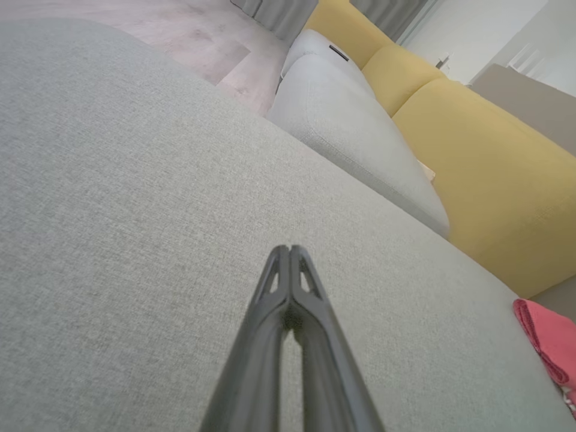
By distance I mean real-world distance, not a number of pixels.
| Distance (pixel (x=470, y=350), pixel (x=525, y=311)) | 26.3 cm |
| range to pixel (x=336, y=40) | 261.9 cm |
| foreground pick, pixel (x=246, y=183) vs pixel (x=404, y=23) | pixel (x=246, y=183) |
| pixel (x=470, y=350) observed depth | 31.7 cm |
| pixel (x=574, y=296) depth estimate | 79.6 cm |
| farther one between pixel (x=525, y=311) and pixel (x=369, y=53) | pixel (x=369, y=53) |
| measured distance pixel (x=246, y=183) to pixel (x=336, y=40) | 282.3 cm |
